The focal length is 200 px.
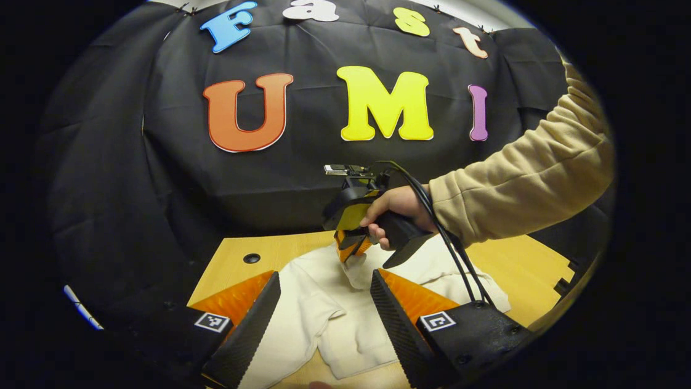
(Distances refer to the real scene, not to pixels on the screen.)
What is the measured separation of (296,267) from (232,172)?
15.39 inches

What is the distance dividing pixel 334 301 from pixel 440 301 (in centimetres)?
31.9

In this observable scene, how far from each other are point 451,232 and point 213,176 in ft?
2.178

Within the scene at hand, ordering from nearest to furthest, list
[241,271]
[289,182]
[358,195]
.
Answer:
1. [358,195]
2. [241,271]
3. [289,182]

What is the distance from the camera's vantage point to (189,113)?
0.450m

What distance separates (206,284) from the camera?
35.7 cm

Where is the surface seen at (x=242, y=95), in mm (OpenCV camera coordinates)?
(-318, -360, 491)

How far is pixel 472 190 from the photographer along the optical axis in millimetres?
182

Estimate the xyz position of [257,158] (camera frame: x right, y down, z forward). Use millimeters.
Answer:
(-273, -128, 563)

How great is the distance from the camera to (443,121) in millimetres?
637

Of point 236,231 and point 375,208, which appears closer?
point 375,208

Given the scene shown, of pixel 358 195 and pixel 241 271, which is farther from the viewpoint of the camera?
pixel 241 271

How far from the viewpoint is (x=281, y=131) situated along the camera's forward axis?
551mm

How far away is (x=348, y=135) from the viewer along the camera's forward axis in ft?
1.913

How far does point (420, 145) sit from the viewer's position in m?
0.641

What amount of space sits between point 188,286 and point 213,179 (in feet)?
1.853

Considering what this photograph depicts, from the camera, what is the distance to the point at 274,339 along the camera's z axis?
0.789 ft

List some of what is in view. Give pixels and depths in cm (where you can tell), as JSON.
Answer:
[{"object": "garment", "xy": [337, 323], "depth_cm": 28.9}, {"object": "beige sleeve", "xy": [521, 176]}, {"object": "cable", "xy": [449, 240]}]
